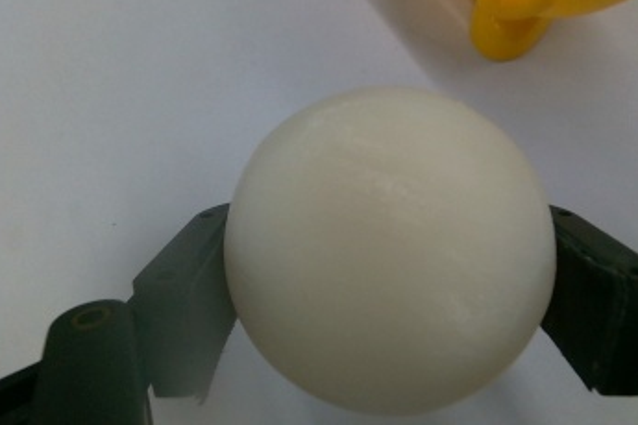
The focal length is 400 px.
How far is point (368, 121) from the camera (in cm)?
7.1
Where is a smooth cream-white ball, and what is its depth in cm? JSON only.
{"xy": [391, 242], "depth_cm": 6.7}
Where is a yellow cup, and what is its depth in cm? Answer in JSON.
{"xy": [518, 6], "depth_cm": 13.8}
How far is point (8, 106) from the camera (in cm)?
19.3
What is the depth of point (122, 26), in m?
0.197
